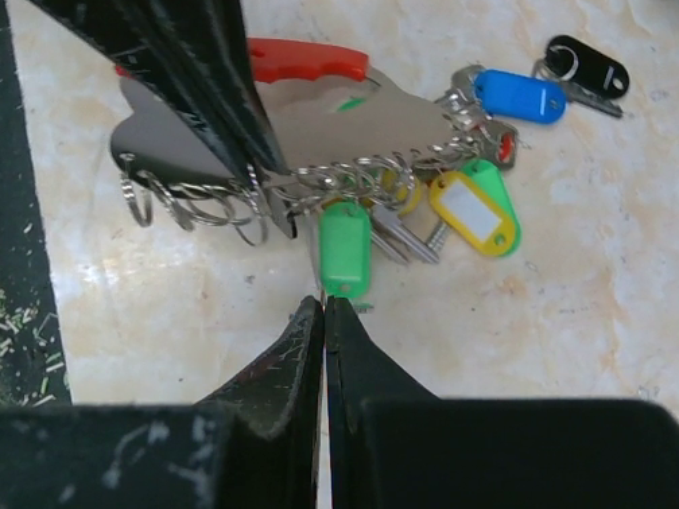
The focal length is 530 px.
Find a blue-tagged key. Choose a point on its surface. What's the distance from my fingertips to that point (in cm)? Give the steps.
Where the fingertips would meet: pixel (328, 309), depth: about 14.9 cm
Blue-tagged key: pixel (505, 94), depth: about 25.6 cm
Forward = object depth - fingertip depth = 25.6 - 14.9 = 10.7 cm
Right of the fingertips: about 8.3 cm
Down from the fingertips: about -9.0 cm
Distance = sqrt(forward^2 + right^2 + down^2) = sqrt(10.7^2 + 8.3^2 + (-9.0)^2) = 16.3 cm
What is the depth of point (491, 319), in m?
0.254
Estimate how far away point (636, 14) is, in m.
0.277
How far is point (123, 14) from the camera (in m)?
0.111
